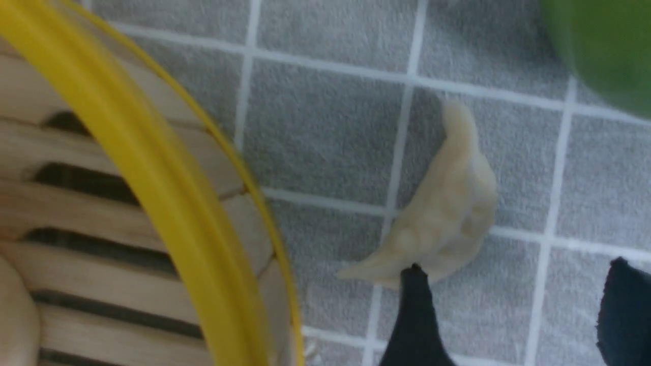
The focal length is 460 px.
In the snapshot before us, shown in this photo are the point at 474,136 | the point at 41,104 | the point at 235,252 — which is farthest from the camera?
the point at 474,136

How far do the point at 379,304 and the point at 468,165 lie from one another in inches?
2.01

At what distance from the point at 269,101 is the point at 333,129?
0.02m

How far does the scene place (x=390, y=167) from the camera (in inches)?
5.61

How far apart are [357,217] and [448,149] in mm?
34

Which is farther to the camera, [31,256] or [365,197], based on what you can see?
[365,197]

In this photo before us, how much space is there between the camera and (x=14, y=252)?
11.4 centimetres

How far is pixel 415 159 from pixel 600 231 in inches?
2.45

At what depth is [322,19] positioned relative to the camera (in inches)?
5.47

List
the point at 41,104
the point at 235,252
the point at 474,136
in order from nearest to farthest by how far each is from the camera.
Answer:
1. the point at 235,252
2. the point at 41,104
3. the point at 474,136

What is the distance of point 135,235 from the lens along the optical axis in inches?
4.52

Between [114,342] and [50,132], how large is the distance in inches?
2.18

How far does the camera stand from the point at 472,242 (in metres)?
0.14

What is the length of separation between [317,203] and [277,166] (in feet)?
0.06

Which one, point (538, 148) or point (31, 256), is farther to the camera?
point (538, 148)

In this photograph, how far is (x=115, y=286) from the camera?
117mm

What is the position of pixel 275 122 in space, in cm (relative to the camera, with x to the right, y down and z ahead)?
(-1.8, -2.1, 14.1)

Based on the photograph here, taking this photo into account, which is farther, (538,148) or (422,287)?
(538,148)

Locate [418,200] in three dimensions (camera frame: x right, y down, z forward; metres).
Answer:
(0.025, 0.003, 0.139)

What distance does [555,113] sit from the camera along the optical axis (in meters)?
0.14

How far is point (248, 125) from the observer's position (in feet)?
0.46

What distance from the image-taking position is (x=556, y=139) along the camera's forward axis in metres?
0.14

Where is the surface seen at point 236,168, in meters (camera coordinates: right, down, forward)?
(-0.028, -0.007, 0.129)
